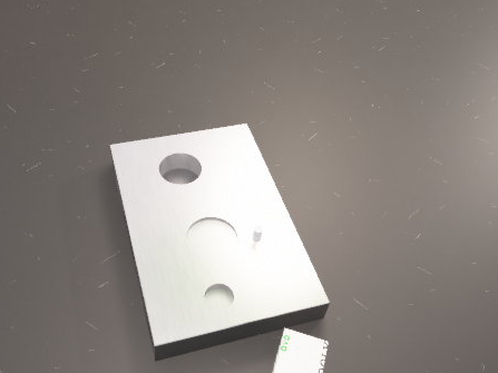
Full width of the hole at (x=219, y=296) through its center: 2 centimeters
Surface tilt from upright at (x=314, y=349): 90°
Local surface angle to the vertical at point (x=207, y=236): 90°
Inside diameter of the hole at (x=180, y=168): 4 centimeters
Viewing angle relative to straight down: 41°
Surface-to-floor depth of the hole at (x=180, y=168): 2 centimeters
